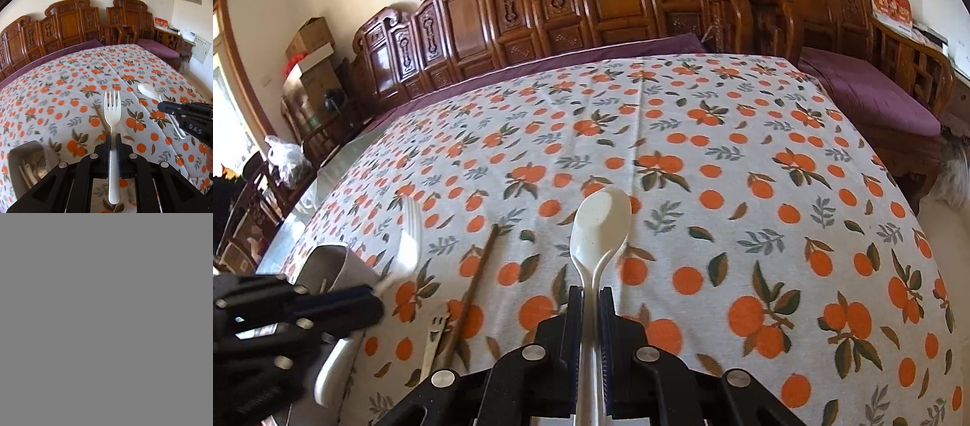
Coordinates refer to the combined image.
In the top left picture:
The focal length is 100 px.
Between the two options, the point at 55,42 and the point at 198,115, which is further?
the point at 55,42

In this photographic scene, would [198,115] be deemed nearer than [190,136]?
Yes

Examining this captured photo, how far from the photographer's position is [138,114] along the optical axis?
236 millimetres

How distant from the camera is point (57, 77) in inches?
13.85

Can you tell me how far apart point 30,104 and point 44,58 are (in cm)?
81.7

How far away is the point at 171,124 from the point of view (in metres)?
0.21

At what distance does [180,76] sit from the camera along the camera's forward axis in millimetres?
351

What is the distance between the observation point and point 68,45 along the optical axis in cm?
93.7

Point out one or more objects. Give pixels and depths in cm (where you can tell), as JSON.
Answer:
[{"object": "orange-print tablecloth", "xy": [64, 91], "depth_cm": 29.9}, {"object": "grey holder", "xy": [27, 162]}, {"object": "white plastic fork", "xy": [112, 112], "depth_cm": 15.4}]

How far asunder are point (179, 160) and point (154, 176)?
171 mm

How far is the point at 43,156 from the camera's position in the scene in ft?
0.56

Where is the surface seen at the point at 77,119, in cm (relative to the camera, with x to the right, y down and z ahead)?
(-7.0, 3.1, 23.3)

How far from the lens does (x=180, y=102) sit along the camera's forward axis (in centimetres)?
25.6

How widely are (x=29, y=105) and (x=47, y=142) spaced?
17.1 centimetres

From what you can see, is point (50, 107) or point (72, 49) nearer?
point (50, 107)

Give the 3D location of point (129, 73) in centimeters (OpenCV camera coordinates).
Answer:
(8.2, -12.0, 34.4)

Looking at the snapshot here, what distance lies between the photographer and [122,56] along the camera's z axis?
1.456 ft

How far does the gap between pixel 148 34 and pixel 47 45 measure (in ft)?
4.35
